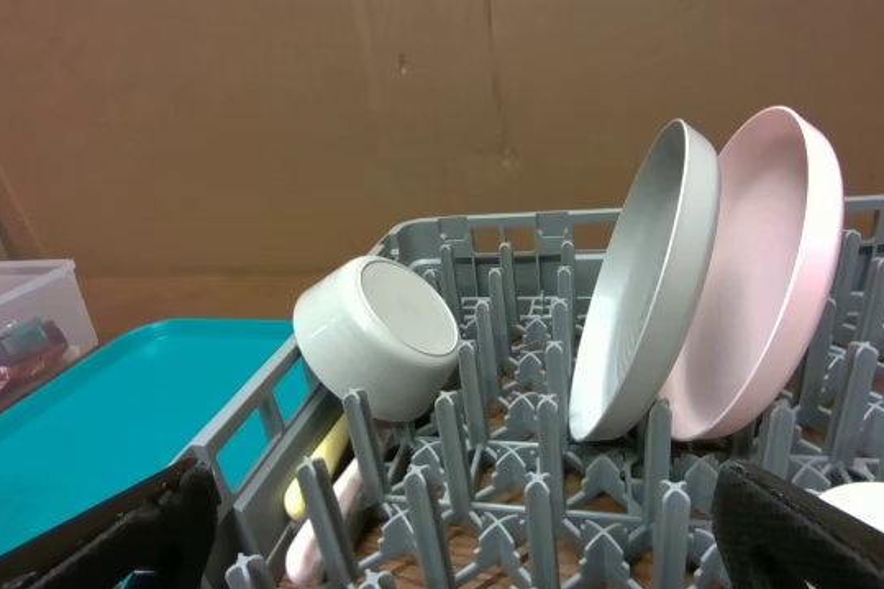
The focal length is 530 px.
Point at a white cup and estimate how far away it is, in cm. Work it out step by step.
Location: (376, 327)
Endpoints: (307, 291), (446, 378)
Size in pixels = √((446 - 307)² + (378 - 291)²) = 164 px
True size ≈ 10.6 cm
Depth = focal length × true size / size in pixels = 530 × 10.6 / 164 = 34.3 cm
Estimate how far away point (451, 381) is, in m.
0.40
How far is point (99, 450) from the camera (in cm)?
41.6
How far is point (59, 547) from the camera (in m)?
0.06
